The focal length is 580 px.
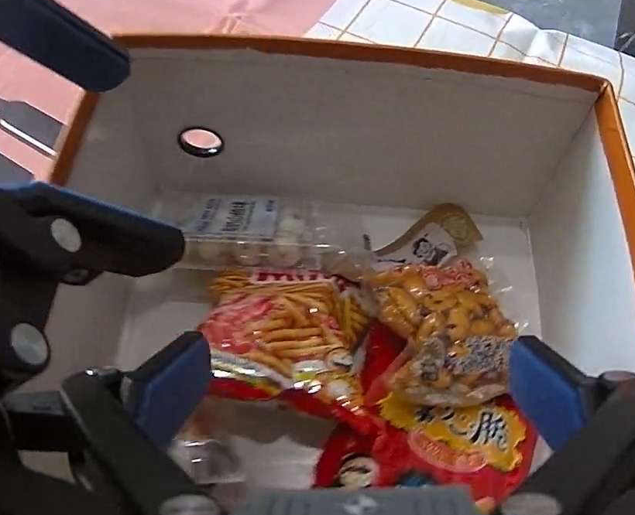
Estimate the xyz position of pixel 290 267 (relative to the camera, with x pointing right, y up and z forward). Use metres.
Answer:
(-0.012, -0.004, 0.262)

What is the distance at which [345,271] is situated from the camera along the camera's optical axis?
0.850ft

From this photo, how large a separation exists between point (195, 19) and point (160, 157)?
15.2cm

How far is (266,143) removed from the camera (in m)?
0.27

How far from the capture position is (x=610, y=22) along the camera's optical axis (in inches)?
40.01

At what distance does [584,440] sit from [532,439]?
177mm

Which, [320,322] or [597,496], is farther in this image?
[320,322]

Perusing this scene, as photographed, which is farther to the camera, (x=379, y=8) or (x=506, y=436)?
(x=379, y=8)

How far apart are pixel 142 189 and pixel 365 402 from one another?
0.490ft

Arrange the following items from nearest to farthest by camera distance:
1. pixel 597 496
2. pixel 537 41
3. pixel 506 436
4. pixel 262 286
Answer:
pixel 597 496 < pixel 506 436 < pixel 262 286 < pixel 537 41

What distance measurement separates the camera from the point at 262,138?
10.41 inches

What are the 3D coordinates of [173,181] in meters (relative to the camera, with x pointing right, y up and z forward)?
(-0.075, 0.039, 0.296)

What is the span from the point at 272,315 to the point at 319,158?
85mm

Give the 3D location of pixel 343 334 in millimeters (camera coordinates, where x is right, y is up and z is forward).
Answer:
(10, -32, 238)

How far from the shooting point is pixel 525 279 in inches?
11.51

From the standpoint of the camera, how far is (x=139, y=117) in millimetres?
253

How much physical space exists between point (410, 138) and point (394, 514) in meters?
0.22

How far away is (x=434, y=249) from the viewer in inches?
11.29

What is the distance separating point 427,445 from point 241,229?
0.419 feet

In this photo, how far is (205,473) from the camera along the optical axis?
209mm

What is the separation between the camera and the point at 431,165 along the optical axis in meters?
0.27

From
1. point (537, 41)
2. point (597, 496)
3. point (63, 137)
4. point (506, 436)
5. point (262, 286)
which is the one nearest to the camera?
point (597, 496)

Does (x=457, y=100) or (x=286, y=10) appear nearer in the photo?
(x=457, y=100)
